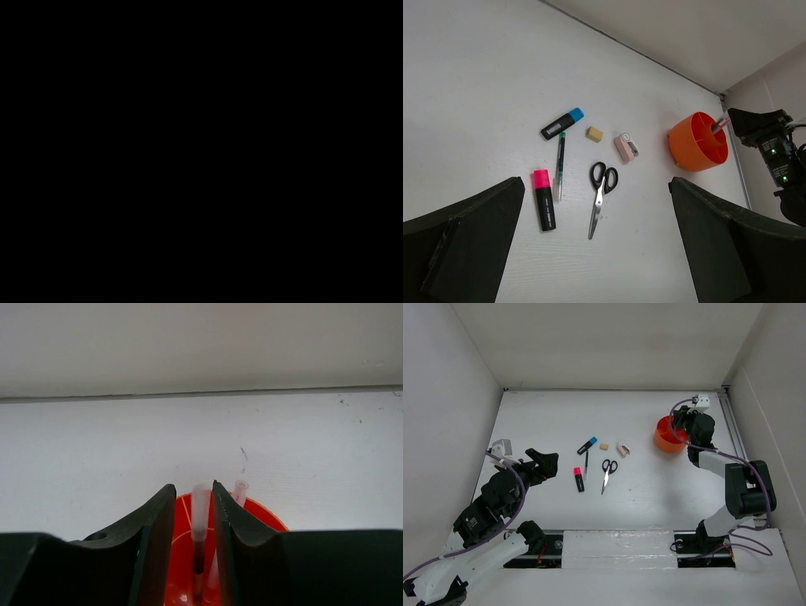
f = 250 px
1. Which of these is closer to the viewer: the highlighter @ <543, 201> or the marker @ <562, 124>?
the highlighter
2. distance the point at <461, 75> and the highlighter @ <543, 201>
26.5 cm
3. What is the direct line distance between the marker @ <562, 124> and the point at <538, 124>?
4.6 cm
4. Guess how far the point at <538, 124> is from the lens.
48.2 cm
